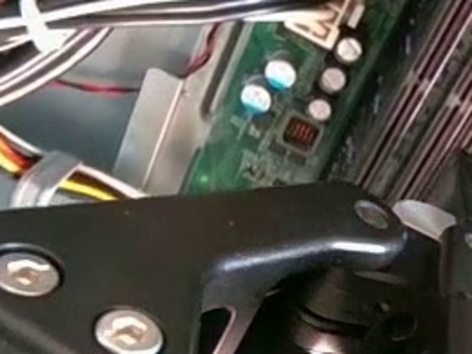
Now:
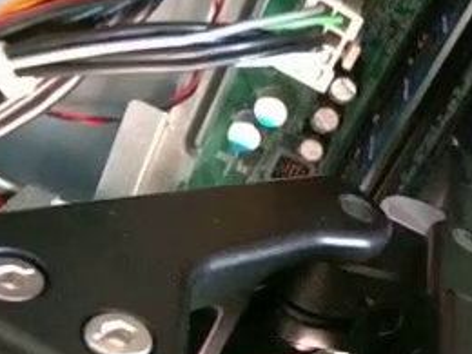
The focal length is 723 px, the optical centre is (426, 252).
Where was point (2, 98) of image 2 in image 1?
[36, 52]
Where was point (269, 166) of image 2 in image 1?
[280, 129]
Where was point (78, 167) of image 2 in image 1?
[101, 134]
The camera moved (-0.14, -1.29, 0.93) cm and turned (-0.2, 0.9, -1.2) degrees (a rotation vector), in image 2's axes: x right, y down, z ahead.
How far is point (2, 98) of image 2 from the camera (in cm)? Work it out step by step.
Same point in image 1: (36, 52)
Lens distortion: too large to triangulate
Depth: about 12.5 cm
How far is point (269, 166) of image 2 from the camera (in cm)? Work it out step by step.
Same point in image 1: (280, 129)
Lens distortion: small
Without the rotation = (280, 129) rotated by (0.2, -0.9, 1.2) degrees = (271, 123)
Parallax in y = 123 - 166 = -43 px
Pixels from centre = 123 - 252 = -129 px
Depth = (focal length * move down - pixels from centre * move ahead) / parallax = (723 * (-1.29) - (-129) * 0.93) / (-43) = (-932.67 - (-119.97)) / (-43) = -812.7 / (-43) = 18.9 cm
